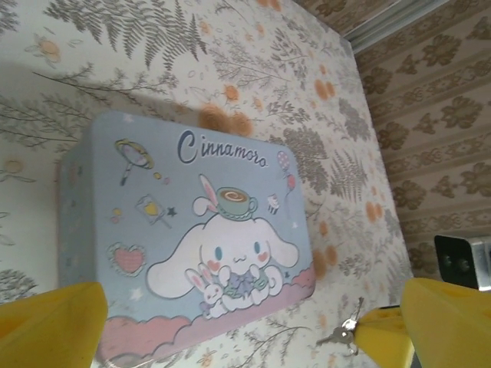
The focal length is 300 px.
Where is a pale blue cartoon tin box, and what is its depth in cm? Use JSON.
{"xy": [181, 216], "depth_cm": 17.2}
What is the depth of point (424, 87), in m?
0.644
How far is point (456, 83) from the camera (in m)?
0.605
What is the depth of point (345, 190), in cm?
49.7
